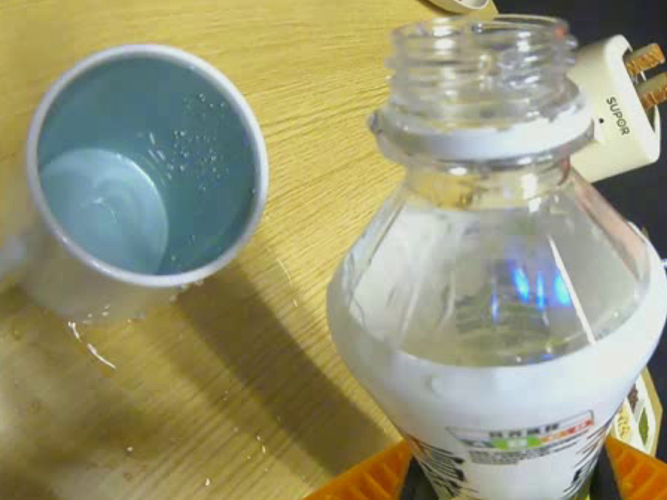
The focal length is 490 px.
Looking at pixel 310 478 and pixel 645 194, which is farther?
pixel 645 194

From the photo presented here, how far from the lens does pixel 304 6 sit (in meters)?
0.356

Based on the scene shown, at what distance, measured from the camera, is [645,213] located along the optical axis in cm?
56.8

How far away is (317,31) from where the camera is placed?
0.359 meters

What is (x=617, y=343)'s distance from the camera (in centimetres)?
6.4

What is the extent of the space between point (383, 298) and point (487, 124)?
0.116 ft

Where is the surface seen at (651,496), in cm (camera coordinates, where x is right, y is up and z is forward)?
(6.9, -7.1, 8.5)

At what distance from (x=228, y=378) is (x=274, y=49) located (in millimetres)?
249

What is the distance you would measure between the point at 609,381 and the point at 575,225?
0.029 metres

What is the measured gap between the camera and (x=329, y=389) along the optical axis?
0.938 feet

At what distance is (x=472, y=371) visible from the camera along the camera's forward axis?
0.068 m

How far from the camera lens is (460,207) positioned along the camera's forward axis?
7.1 cm

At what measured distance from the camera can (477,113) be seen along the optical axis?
2.41 inches

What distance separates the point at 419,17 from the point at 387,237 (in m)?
0.469

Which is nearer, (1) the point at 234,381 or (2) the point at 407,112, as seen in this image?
(2) the point at 407,112

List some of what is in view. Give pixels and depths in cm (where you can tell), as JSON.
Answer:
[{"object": "white plug", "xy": [620, 107], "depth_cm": 31.0}, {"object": "bottle", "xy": [498, 283], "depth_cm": 6.9}, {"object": "cup", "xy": [146, 173]}]

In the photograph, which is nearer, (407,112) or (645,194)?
(407,112)

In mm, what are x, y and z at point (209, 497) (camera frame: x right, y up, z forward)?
(-78, -141, 219)
